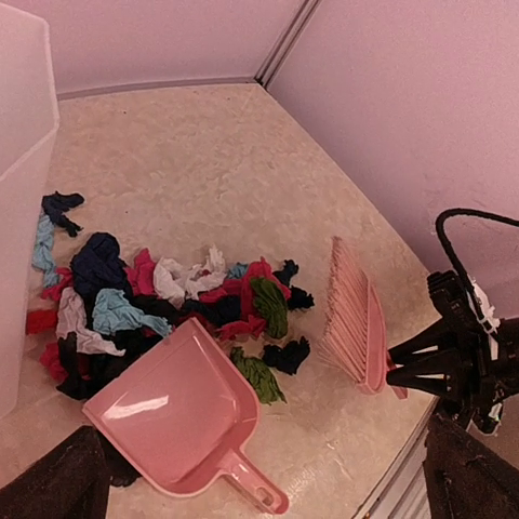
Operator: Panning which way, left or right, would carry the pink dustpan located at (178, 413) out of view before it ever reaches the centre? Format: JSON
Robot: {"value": "right"}
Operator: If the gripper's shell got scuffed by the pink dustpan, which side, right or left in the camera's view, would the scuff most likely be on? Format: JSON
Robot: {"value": "left"}
